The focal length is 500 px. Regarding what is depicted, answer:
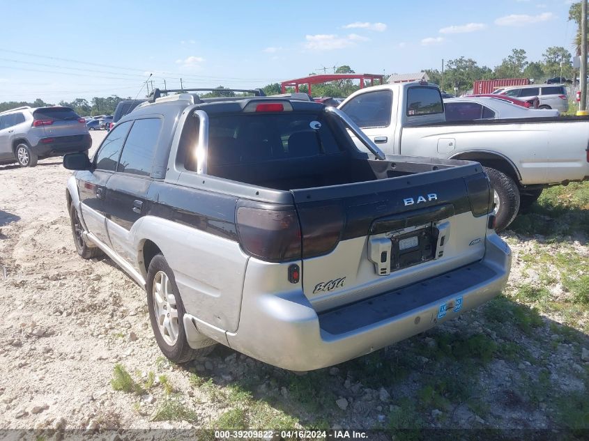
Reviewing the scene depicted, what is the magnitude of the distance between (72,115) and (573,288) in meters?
14.8

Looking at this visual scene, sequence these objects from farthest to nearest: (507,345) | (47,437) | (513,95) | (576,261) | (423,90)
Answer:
(513,95), (423,90), (576,261), (507,345), (47,437)

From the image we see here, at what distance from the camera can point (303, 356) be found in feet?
8.49

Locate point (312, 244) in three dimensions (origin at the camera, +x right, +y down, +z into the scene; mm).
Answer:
(95, 124, 2631)

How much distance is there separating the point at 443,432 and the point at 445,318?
670 millimetres

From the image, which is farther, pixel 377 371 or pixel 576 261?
pixel 576 261

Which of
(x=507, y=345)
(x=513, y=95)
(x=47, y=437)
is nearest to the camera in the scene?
(x=47, y=437)

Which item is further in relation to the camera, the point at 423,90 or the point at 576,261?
the point at 423,90

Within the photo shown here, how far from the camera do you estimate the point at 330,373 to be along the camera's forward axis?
3492mm

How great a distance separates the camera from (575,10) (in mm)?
47000

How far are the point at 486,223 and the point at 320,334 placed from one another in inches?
65.8

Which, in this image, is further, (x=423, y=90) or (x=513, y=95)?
(x=513, y=95)

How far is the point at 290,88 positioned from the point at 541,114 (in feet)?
48.2

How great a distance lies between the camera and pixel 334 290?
2.82 meters

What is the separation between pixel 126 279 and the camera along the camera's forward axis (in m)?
5.39

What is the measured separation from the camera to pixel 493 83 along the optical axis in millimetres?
44656

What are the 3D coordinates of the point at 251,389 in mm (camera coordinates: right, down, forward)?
(-287, 1126, 3332)

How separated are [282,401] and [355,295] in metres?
0.89

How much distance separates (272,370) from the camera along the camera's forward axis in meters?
3.56

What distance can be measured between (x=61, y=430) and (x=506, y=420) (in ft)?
8.80

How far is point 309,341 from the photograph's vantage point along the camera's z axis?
2.55 m

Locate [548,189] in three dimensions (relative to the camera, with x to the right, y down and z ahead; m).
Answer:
(4.35, -0.53, 8.59)

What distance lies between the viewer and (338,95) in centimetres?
3844
